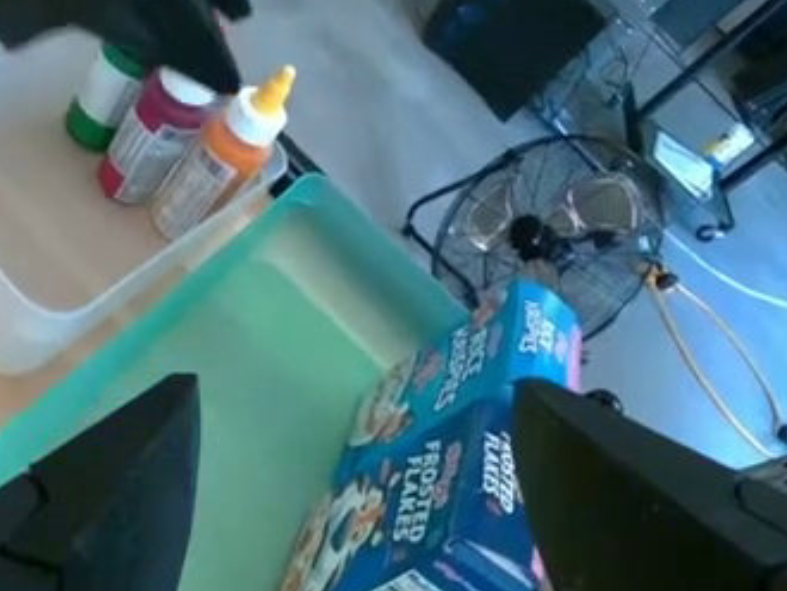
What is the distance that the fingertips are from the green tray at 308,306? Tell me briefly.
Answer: 349 millimeters away.
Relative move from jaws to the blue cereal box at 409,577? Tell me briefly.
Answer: 29 millimeters right, 134 millimeters down and 117 millimeters forward to get there.
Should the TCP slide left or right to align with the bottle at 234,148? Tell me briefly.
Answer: Left for the bottle at 234,148.
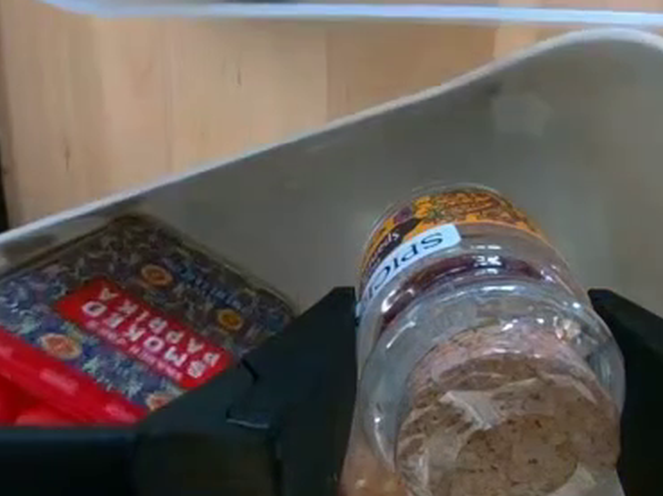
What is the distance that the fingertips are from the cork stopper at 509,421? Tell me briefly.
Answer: 36 millimeters away.
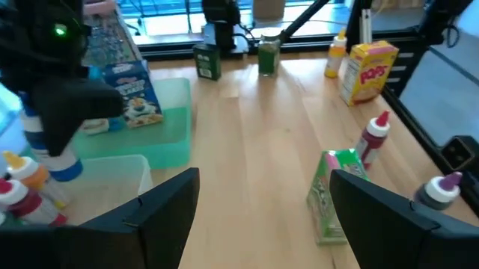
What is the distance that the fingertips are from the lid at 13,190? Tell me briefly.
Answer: 337 millimeters away.
